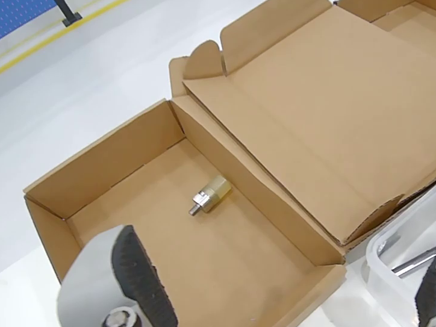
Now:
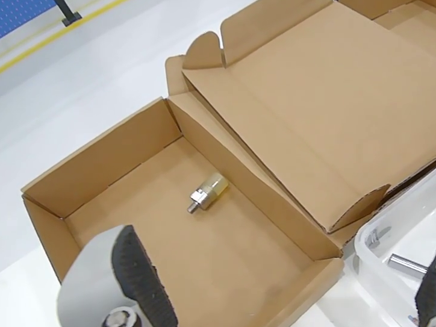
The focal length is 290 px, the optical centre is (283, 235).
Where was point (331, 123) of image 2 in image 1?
[332, 125]
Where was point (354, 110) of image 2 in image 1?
[355, 112]
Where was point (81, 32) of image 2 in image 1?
[82, 32]
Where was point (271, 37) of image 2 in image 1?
[272, 39]
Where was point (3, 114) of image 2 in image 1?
[4, 114]
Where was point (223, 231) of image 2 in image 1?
[224, 233]
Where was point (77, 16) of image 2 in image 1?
[78, 16]
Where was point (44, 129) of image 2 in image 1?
[44, 130]
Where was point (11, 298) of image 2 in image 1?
[13, 300]
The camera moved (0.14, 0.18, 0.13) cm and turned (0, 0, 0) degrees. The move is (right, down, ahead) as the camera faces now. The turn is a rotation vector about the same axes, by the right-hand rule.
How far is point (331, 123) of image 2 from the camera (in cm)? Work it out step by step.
Match in image 1: (332, 125)
Lens distortion: small
Without the rotation = (332, 125) rotated by (0, 0, 0) degrees = (332, 125)
Shift in y = 125 − 123 = 2 px, too small to triangulate
Estimated depth ≈ 34.3 cm
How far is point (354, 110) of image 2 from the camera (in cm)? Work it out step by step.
Match in image 1: (355, 112)
Lens distortion: small
Without the rotation = (355, 112) rotated by (0, 0, 0) degrees = (355, 112)
Shift in y = 112 − 110 = 2 px, too small to triangulate
Estimated depth ≈ 34.5 cm
